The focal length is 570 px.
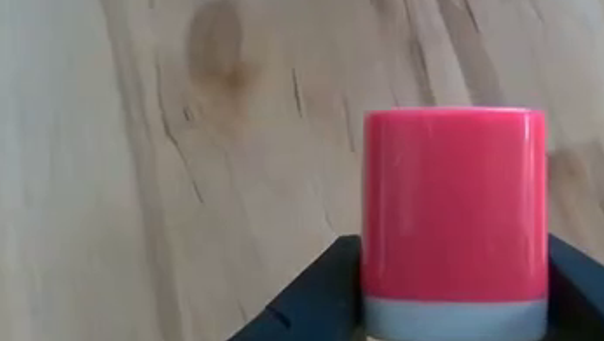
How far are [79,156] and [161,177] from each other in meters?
0.025

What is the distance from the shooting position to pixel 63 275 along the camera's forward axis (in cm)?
16.3

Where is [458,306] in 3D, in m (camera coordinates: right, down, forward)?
(0.022, 0.019, 0.078)

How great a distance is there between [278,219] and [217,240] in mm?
17

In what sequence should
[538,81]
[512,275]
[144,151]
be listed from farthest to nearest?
[144,151] → [538,81] → [512,275]

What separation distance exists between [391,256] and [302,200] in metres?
0.073

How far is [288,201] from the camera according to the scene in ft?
0.504

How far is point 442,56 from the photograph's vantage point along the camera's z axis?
15.4 centimetres

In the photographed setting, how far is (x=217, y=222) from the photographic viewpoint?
0.157m

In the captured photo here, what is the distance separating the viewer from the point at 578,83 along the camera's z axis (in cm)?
14.3

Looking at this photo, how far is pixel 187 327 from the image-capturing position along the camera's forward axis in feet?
0.497

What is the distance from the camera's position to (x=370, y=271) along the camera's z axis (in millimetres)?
84

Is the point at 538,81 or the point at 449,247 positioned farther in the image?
the point at 538,81

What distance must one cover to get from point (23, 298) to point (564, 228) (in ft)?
0.468

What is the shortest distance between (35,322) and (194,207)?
0.164ft

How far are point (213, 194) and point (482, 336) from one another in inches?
3.81

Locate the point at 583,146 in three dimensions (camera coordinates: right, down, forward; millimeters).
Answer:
(74, -6, 139)

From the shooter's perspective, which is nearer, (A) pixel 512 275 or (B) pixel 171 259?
(A) pixel 512 275

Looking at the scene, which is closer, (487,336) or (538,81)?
(487,336)

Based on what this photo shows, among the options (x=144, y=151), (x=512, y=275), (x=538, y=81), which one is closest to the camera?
(x=512, y=275)

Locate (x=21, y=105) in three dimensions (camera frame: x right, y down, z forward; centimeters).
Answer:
(-8.0, -1.9, 18.0)

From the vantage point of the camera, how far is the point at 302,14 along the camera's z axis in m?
0.167

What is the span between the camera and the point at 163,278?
15.6 cm
